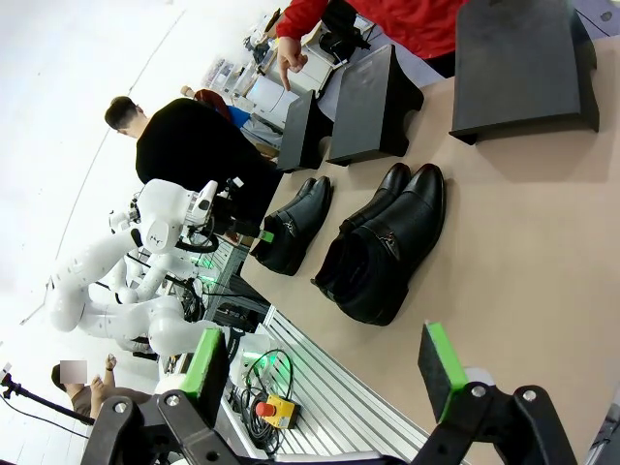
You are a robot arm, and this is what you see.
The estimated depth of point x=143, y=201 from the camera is 77.3 centimetres.
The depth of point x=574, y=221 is 31.5 centimetres.
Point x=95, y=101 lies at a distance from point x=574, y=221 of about 575.2 centimetres.
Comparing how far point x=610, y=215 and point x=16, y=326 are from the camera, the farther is point x=16, y=326.
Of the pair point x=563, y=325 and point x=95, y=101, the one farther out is point x=95, y=101.
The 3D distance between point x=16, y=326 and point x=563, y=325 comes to 533.6 centimetres.
